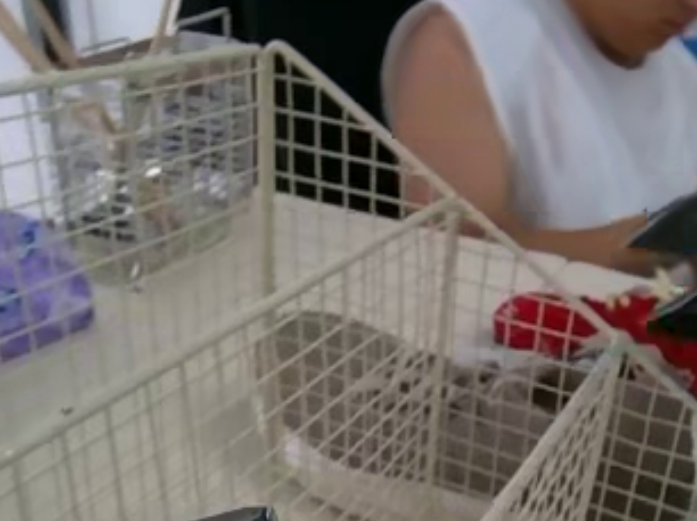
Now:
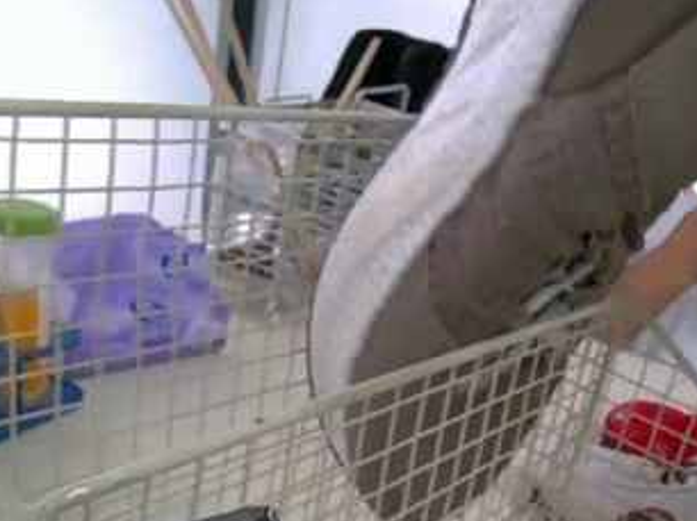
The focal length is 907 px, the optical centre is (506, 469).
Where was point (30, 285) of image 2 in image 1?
out of view
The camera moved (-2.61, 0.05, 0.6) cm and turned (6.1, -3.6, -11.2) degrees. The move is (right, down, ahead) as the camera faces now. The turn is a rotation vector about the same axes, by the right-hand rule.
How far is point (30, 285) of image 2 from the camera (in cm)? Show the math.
Same point in image 1: out of view, so can't triangulate
Depth ≈ 43.4 cm
